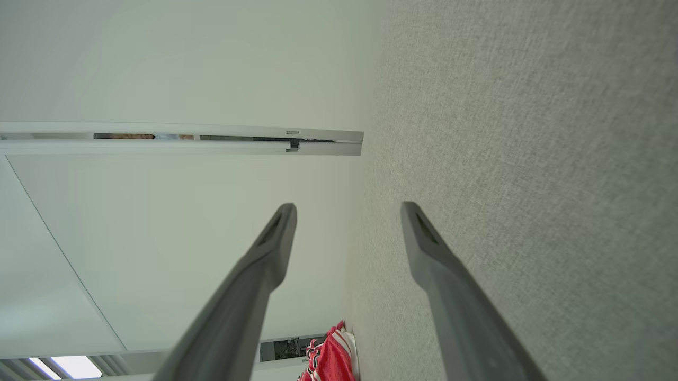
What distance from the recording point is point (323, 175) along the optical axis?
2.703 ft

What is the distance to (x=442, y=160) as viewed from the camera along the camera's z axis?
19.9 cm

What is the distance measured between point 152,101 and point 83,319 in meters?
1.00

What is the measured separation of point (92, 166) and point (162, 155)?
200 millimetres

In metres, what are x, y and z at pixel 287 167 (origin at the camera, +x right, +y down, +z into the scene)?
(-0.152, -0.065, 0.795)

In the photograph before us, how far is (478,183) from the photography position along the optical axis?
16.3 centimetres

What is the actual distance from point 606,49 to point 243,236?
946 millimetres

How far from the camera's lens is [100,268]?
0.90 meters

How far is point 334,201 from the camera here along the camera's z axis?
88.1cm

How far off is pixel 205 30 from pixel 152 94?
0.701ft

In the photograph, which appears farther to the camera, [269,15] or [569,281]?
[269,15]

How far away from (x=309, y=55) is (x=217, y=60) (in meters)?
0.22

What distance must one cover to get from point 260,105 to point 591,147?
2.286ft

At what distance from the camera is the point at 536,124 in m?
0.13

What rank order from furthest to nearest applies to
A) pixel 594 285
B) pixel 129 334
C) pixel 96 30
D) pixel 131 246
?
1. pixel 129 334
2. pixel 131 246
3. pixel 96 30
4. pixel 594 285

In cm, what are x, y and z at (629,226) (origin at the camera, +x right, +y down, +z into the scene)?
(10.8, 1.4, 9.2)

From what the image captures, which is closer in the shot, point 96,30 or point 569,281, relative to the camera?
point 569,281

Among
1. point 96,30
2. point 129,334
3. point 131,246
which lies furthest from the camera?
point 129,334

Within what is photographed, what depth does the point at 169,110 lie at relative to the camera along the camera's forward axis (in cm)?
67.1

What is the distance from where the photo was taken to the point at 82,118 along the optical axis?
0.65 m

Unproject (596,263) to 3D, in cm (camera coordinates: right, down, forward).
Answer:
(10.6, 3.1, 10.3)

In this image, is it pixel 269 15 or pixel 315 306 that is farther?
pixel 315 306

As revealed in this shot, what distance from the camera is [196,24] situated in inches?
22.94
